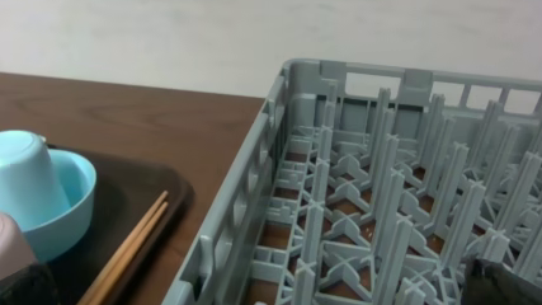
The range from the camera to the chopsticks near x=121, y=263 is 11.9 inches.
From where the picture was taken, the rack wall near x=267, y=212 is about 14.0 inches away.
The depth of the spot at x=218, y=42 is 23.0 inches.
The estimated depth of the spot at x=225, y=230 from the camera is 9.4 inches.
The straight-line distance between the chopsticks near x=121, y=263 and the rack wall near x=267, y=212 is 4.9 inches.
